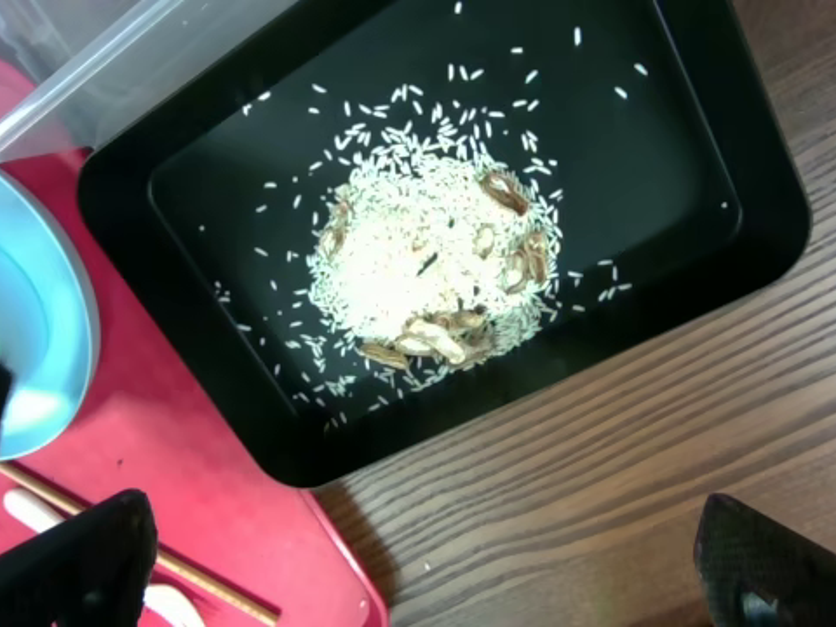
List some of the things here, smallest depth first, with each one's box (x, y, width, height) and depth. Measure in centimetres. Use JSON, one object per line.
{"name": "black rectangular tray", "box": [78, 0, 732, 486], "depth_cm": 25.6}
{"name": "brown dried pod", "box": [481, 171, 48, 45], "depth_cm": 26.0}
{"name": "white rice pile", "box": [307, 131, 254, 226], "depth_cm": 26.9}
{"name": "brown dried pod", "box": [359, 343, 50, 28], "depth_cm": 28.8}

